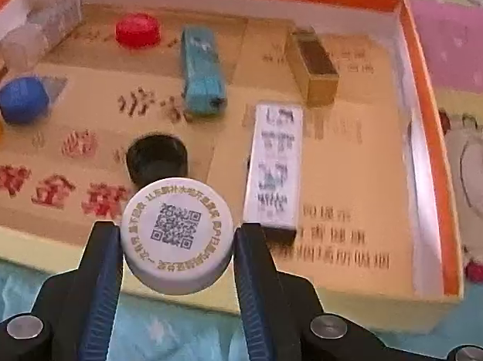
1. Which is nearer to bumping into the bottom border of the picture: the white cap near (175,226) or the red cap near (136,28)?
(1) the white cap (2) the red cap
(1) the white cap
2. Would the test x < width / 2 evaluate to true for the red cap near (136,28)?
(1) yes (2) no
(1) yes
3. With image rows numbered from the top starting at zero, is the row number of the red cap near (136,28) smaller than that of the white cap near (175,226)?
(1) no (2) yes
(2) yes
4. With x growing to the right, is centre_x minus the red cap near (136,28)'s x less than zero?
(1) no (2) yes
(1) no
